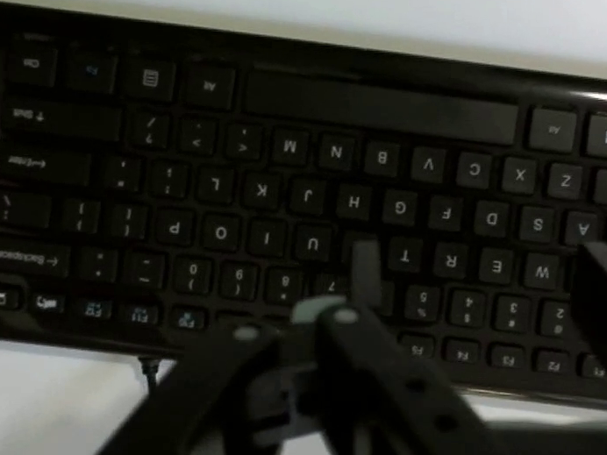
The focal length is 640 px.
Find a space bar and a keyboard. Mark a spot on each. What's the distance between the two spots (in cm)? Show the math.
Space bar: at (284, 95), depth ≈ 25.9 cm
Keyboard: at (89, 181), depth ≈ 26.1 cm
Gap across the image ≈ 8.6 cm
Depth gap = 26.1 − 25.9 = 0.2 cm
Total distance = √(gap across the image² + depth gap²) = √(8.6² + 0.2²) = 8.6 cm
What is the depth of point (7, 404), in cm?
27.8
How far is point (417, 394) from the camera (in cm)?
9.3
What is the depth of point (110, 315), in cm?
26.2
